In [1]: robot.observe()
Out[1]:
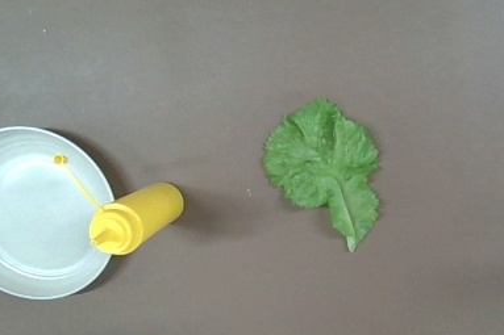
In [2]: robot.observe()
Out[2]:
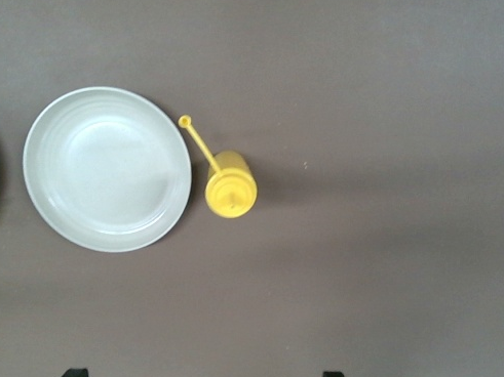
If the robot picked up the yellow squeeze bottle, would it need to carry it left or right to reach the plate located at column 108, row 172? left
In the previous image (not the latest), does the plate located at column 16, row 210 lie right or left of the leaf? left
